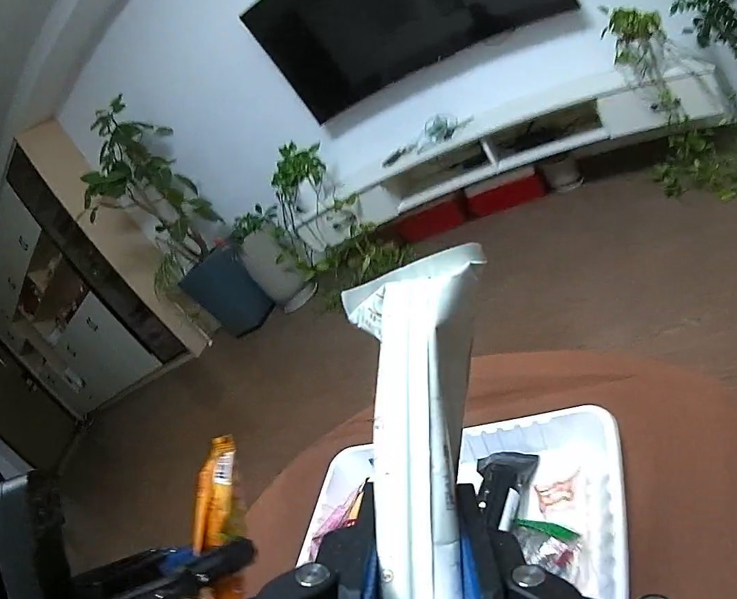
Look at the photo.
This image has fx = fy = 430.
What is the depth separation between pixel (653, 412) and pixel (96, 512), the farther of the two? A rough figure will do. Answer in a sentence.
Seen from the camera, pixel (96, 512) lies further off than pixel (653, 412) by about 1.9 m.
How far from the camera would you say pixel (282, 285) is? A rough figure will do. Answer in a sentence.
By my estimate, pixel (282, 285) is 2.3 m from the camera.
How much is the distance from pixel (693, 325) to pixel (653, 412)? A rough figure will do. Answer in a sentence.
The distance from pixel (693, 325) to pixel (653, 412) is 0.8 m.
